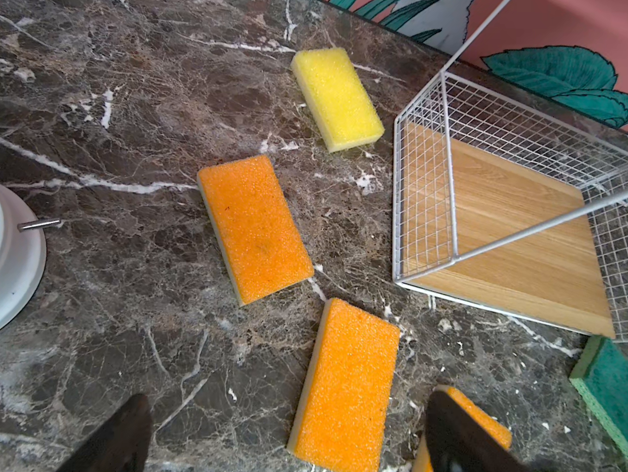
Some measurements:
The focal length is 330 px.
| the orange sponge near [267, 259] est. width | 7 centimeters |
